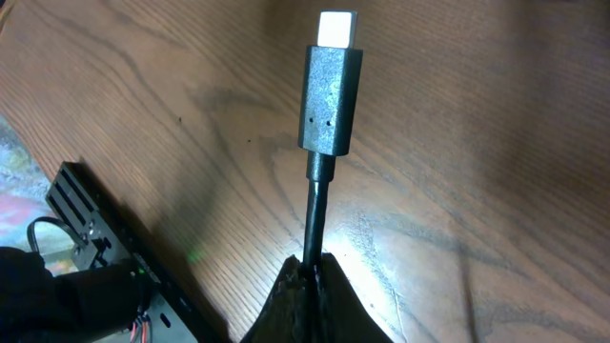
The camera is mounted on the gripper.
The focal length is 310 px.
Depth reading at the connector at (332,100)?
A. 76 mm
B. 39 mm
A
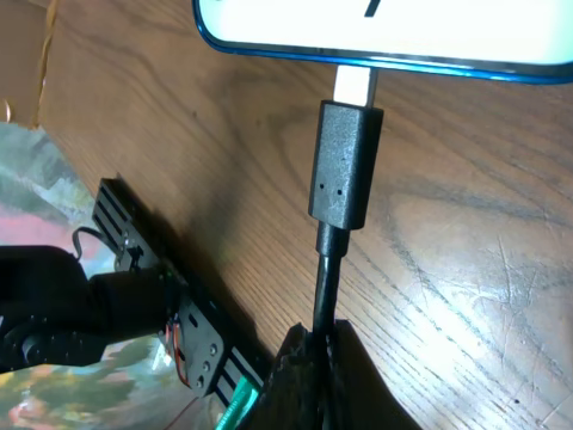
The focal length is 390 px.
Depth reading at the surface at (470,169)?
A. 449 mm
B. 210 mm
C. 2050 mm
D. 959 mm
B
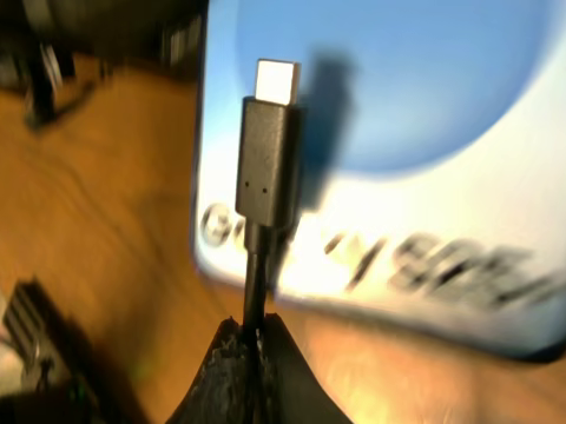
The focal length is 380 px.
Depth reading at the charger at (267,165)?
A. 71 mm
B. 34 mm
C. 8 mm
D. 17 mm
A
